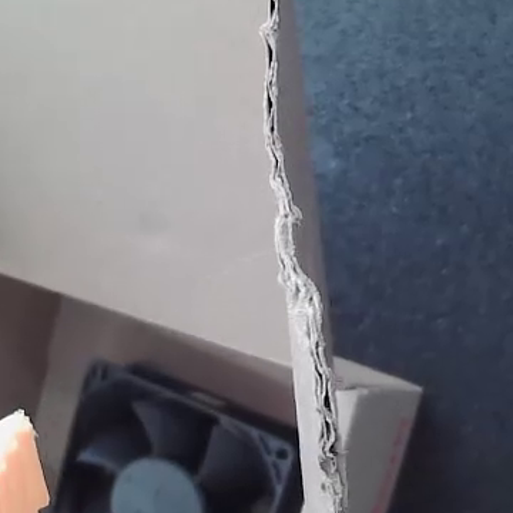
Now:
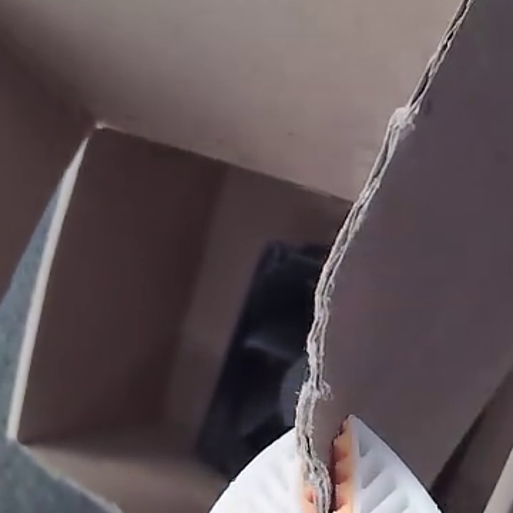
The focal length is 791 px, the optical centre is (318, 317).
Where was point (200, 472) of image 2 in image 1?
out of view
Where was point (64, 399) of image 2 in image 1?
out of view
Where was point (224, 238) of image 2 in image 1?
[63, 359]
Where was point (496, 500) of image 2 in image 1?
out of view
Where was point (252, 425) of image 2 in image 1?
out of view
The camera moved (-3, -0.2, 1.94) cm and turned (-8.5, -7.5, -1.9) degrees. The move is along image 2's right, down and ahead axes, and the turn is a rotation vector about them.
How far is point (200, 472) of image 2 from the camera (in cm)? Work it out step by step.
Match in image 1: out of view, so can't triangulate
Depth: about 30.6 cm
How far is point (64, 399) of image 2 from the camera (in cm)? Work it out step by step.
Match in image 1: out of view, so can't triangulate
Depth: about 28.6 cm
